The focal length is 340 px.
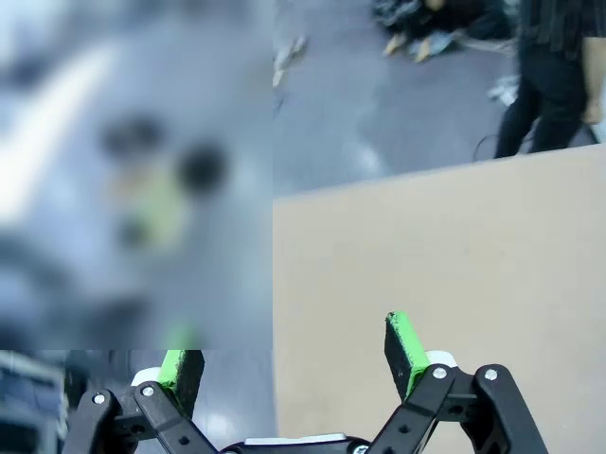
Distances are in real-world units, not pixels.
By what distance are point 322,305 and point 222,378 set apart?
108.2 cm

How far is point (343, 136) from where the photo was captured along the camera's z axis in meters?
1.891

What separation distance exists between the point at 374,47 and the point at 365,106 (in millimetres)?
677

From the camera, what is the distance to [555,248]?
1.512 feet

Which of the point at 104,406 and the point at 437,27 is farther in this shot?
the point at 437,27

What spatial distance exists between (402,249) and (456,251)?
0.087m

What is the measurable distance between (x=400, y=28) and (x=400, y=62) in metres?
0.316

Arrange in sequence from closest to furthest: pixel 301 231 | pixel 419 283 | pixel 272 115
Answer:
1. pixel 419 283
2. pixel 301 231
3. pixel 272 115

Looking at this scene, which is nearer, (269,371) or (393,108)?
(269,371)

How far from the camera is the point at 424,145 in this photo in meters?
1.716

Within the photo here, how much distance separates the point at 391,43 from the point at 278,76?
2.811ft

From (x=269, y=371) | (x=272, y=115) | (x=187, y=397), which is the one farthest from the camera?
(x=272, y=115)

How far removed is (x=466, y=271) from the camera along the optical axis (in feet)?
1.588

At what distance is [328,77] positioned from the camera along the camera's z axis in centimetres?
219.5

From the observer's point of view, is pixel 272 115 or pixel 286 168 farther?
pixel 272 115

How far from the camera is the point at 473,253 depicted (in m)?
0.494

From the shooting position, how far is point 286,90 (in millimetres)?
2234

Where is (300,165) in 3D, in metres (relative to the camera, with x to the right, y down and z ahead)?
(-0.010, -0.368, 1.865)

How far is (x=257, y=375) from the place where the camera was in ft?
4.436

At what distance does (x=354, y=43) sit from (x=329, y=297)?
240.8cm

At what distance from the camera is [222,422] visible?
4.189 feet

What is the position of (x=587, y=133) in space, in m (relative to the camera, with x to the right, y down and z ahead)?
(1.694, -0.584, 1.474)

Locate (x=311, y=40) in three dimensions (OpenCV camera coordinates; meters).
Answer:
(0.077, -1.559, 2.497)
